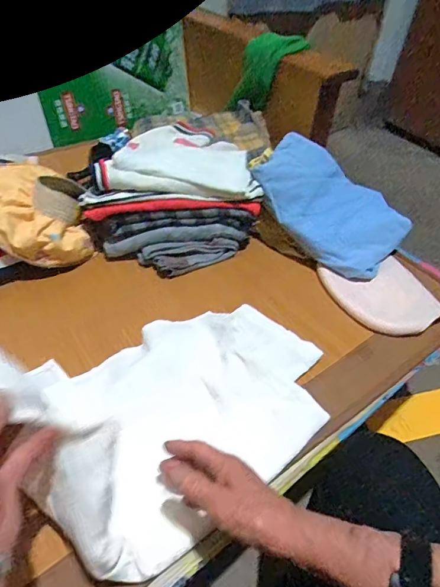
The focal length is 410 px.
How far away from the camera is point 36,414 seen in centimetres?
32.4

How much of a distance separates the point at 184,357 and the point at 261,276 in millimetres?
229

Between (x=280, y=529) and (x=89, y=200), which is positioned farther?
(x=89, y=200)

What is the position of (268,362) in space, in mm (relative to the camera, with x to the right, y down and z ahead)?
(66, 93, 550)

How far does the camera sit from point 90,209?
2.218 feet

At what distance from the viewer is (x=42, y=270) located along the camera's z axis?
0.696 metres

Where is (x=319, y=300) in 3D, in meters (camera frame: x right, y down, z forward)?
(0.164, 0.011, 0.674)

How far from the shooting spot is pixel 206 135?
2.689 ft

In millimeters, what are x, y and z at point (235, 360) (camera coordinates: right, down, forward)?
(20, 90, 553)

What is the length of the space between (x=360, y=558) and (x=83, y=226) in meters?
0.622

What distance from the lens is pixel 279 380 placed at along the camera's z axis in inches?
21.16

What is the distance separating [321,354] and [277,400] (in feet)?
0.322

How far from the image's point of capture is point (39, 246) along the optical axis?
659 mm

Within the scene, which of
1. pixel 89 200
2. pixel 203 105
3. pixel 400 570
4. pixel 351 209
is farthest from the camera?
pixel 203 105

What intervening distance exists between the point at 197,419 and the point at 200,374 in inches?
2.34

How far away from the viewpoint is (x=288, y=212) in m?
0.709

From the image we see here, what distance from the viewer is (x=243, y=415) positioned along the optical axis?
1.720ft

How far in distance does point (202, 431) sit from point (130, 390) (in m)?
0.111

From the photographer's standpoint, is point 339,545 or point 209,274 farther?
point 209,274

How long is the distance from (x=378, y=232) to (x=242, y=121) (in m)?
0.419

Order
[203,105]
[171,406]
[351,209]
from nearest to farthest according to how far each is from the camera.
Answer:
[171,406] < [351,209] < [203,105]

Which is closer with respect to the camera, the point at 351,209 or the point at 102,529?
the point at 102,529

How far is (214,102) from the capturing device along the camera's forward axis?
1.147 meters
